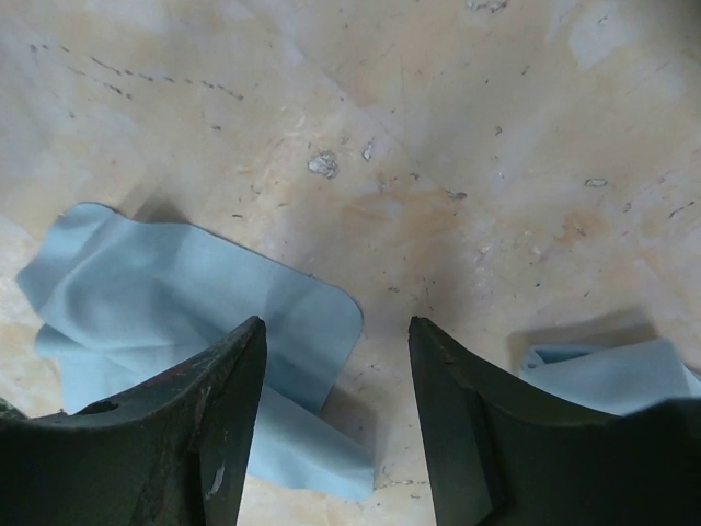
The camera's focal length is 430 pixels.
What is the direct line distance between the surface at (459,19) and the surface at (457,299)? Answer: 0.086 m.
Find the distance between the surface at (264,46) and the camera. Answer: 0.128 m.
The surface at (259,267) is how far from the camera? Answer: 0.150 m.
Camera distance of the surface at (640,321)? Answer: 0.145 m.
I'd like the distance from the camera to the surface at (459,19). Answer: 0.121 m.
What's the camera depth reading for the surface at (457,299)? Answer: 0.148 m.
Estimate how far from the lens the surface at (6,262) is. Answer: 0.157 m.
